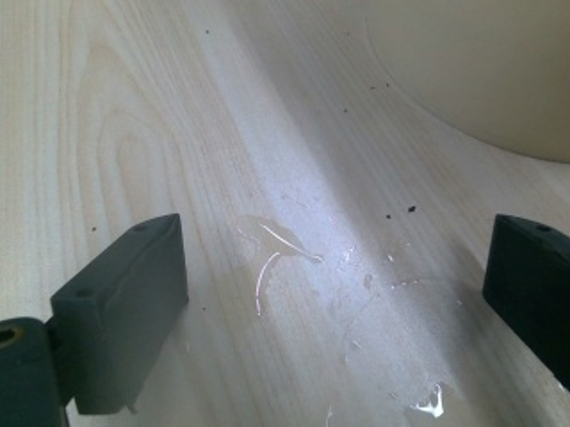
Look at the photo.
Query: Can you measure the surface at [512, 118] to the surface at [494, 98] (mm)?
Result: ~8mm
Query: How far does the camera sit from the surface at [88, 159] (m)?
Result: It's roughly 0.128m from the lens.
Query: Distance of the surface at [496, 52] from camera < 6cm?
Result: No.
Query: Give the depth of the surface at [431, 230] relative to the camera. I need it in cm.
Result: The surface at [431, 230] sits about 11.1cm away.
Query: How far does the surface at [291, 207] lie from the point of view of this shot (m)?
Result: That's 0.117m.
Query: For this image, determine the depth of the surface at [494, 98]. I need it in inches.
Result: Roughly 4.3in from the viewpoint.
